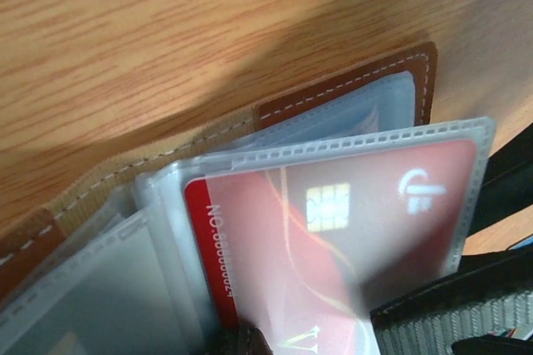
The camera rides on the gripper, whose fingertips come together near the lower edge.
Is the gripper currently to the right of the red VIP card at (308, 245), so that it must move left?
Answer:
nope
